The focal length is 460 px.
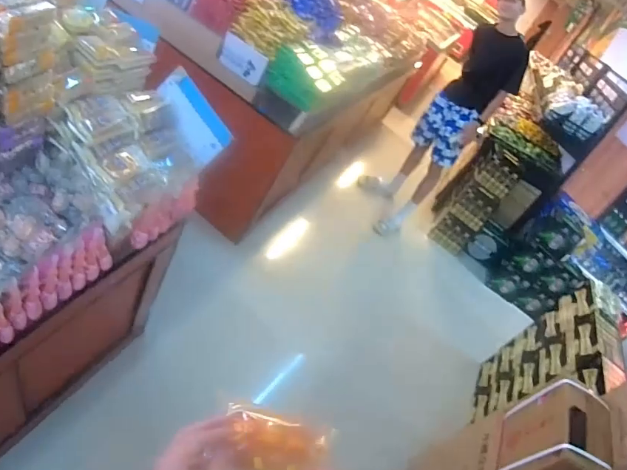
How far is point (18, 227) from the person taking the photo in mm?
726

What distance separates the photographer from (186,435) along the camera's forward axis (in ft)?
1.34

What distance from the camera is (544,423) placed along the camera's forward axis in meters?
1.19

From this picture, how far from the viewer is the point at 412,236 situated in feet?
9.84

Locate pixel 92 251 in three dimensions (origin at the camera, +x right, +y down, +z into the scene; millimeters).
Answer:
(-469, 44, 885)

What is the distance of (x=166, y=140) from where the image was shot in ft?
3.56

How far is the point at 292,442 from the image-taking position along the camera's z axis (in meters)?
0.45

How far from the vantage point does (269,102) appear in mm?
1883

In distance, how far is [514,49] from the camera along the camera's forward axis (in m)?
2.29

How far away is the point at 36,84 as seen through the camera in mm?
764
